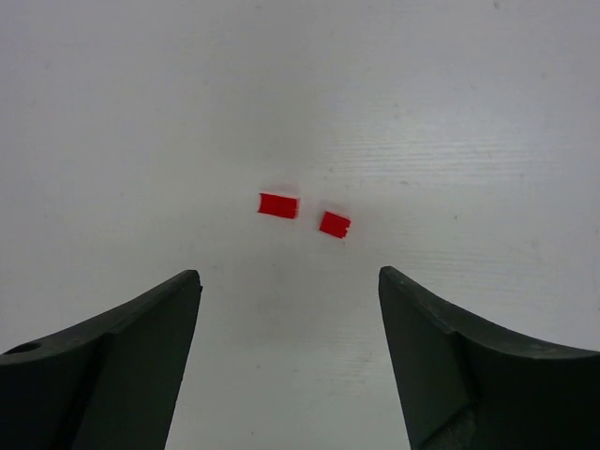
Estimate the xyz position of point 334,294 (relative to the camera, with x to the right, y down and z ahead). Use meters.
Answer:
(0.026, 0.055, 0.302)

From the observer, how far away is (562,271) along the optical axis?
274 mm

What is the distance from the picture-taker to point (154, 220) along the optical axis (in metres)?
0.320

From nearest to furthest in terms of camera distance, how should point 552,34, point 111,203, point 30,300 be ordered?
1. point 552,34
2. point 111,203
3. point 30,300

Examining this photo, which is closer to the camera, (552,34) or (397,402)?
(552,34)

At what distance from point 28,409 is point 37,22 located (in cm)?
38.1

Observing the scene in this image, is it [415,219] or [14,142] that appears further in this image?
[14,142]

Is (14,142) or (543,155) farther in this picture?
(14,142)

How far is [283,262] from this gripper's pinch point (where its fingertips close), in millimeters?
158

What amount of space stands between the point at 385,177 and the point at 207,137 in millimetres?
148

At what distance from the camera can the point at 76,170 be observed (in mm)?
327

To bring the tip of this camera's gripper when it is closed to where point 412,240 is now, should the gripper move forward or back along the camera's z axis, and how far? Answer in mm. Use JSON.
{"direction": "forward", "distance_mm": 139}

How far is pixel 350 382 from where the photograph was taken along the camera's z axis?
308 millimetres

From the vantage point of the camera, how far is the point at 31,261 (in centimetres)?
34.4

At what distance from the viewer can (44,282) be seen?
0.345 meters

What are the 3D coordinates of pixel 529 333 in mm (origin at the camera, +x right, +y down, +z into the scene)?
(175, 81, 282)

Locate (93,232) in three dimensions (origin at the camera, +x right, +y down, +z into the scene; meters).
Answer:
(-0.188, 0.005, 0.331)

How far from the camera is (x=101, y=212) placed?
327 mm

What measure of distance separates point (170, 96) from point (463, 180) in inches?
9.62

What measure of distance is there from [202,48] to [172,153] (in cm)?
8.8

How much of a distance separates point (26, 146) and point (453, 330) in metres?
0.390

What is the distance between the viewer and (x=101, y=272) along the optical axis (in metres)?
0.334

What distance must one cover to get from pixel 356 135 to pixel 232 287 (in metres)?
0.161

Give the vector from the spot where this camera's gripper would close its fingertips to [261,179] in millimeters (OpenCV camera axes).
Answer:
(-28, -58, 152)

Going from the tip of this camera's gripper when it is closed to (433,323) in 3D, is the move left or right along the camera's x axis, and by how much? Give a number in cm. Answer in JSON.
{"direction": "right", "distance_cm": 3.7}

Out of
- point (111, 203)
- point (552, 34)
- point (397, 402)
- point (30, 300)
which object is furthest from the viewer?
point (30, 300)

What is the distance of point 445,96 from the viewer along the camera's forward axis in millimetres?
273
